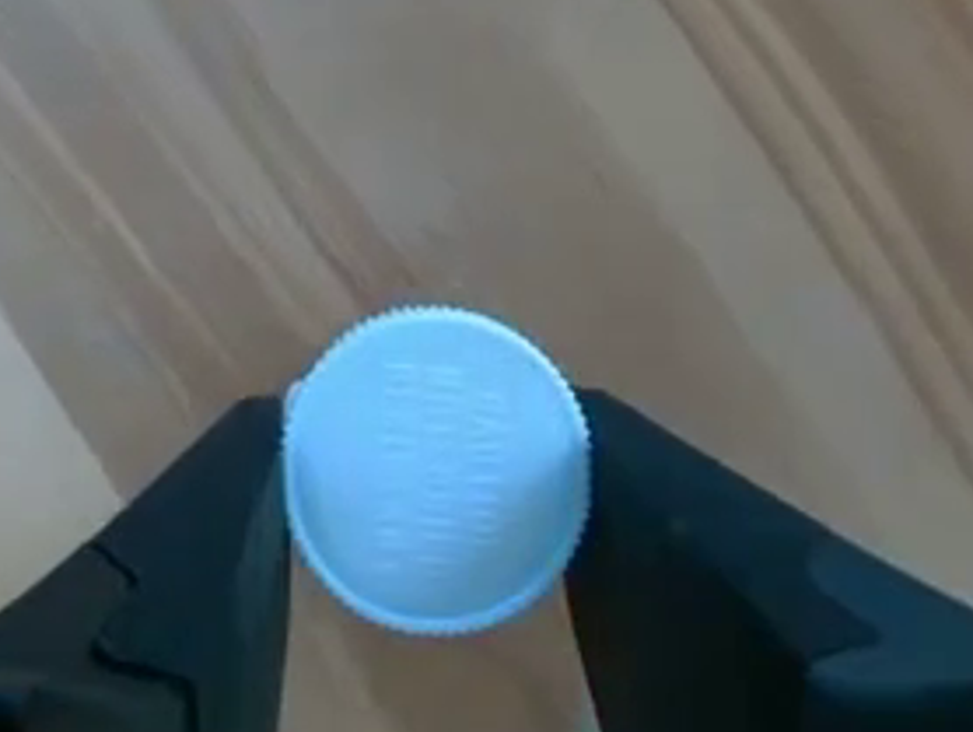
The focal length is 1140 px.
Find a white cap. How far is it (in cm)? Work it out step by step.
Position in the image: (432, 471)
Opposite edges: (435, 309), (435, 635)
Size in pixels = 635 - 309 = 326 px
Physical size ~ 2.6 cm
Depth = focal length * physical size / size in pixels = 1140 * 2.6 / 326 = 9.1 cm
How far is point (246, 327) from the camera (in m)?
0.168
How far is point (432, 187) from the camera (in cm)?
16.8
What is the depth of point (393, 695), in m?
0.162
